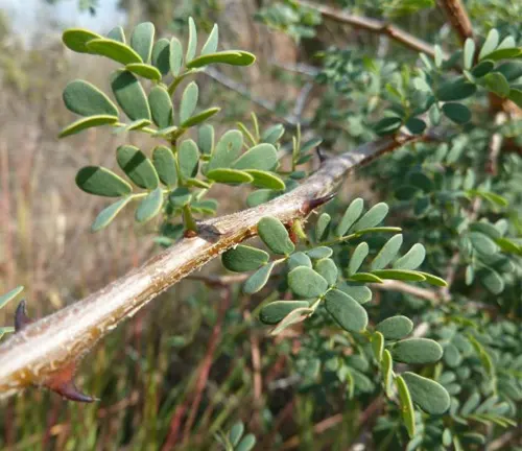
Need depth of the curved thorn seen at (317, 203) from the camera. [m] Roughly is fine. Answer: The depth is 0.14 meters.
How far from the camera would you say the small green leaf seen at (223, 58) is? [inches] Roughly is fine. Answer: 5 inches from the camera.
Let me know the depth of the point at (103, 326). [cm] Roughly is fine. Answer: Roughly 12 centimeters.
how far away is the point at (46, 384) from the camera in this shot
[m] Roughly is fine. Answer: It's roughly 0.12 meters from the lens.
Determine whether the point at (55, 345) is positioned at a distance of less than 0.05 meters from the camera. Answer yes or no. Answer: No
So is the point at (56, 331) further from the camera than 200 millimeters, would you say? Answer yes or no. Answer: No
